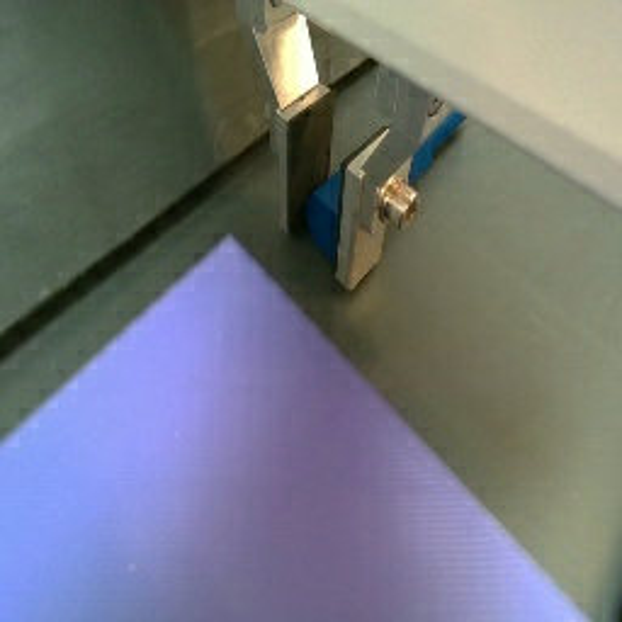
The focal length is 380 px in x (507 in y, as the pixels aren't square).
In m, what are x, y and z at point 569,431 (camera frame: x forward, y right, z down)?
(0.121, 0.085, 0.028)

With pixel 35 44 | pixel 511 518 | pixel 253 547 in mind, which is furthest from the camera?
pixel 35 44

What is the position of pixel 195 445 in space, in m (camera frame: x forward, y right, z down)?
(0.064, -0.018, 0.017)

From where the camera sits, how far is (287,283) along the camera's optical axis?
14.8 cm

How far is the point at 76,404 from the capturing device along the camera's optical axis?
0.219 feet

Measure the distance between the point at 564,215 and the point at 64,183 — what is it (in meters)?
0.201

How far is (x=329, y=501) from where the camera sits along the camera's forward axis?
0.196 feet

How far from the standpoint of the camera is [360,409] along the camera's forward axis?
66mm

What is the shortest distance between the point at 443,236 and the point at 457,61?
103 mm

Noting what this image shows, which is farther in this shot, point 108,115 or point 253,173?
point 253,173

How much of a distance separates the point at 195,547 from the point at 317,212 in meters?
0.116

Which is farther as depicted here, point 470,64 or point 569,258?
point 569,258

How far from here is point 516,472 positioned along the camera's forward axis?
0.377ft

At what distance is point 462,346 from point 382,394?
33 mm

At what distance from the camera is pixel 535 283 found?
147 millimetres

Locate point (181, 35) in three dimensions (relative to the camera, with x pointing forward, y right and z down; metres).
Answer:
(0.154, -0.050, -0.085)

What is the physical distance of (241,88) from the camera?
0.552 ft

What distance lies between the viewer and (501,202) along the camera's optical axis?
0.546 feet

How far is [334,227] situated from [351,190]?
0.028m

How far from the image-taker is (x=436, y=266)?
0.496ft

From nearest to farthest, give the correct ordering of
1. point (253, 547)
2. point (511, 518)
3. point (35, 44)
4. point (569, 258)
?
point (253, 547) < point (511, 518) < point (35, 44) < point (569, 258)

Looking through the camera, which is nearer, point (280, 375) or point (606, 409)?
point (280, 375)

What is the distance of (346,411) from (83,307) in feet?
0.395
